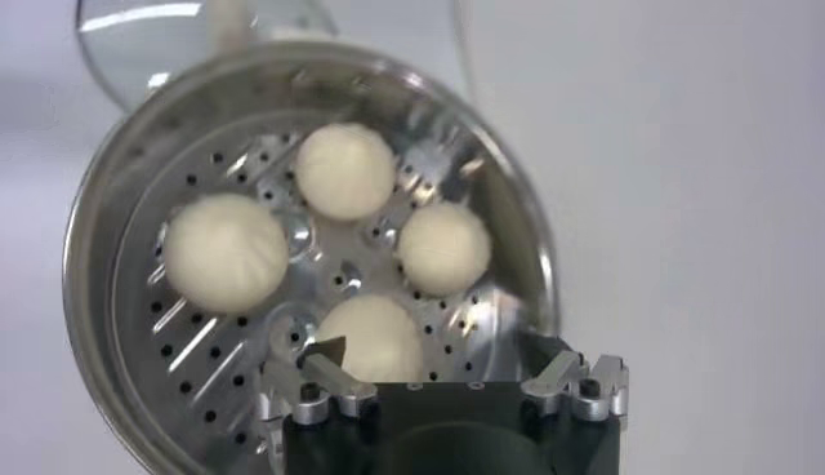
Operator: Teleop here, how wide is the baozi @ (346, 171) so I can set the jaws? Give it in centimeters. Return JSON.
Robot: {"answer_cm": 7.5}
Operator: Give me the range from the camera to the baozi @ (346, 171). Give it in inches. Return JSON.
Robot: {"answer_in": 12.2}
